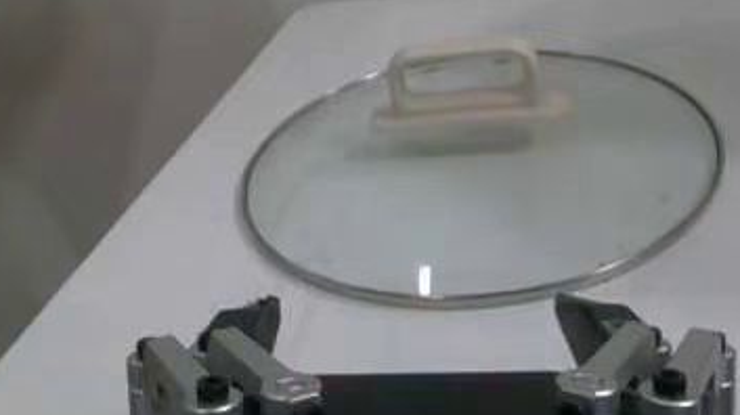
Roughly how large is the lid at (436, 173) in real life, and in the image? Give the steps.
Actual span ≈ 27.6 cm
Edges: (244, 173), (720, 173)
Apparent span = 720 - 244 = 476 px
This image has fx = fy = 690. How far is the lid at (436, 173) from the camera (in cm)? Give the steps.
Distance = focal length · actual span / apparent span = 690 · 27.6 / 476 = 40.0 cm
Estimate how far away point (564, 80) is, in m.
0.487
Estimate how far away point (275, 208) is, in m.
0.397
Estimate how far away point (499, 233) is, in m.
0.345
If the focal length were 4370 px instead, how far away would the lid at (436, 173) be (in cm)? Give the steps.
Distance = focal length · actual span / apparent span = 4370 · 27.6 / 476 = 253.4 cm
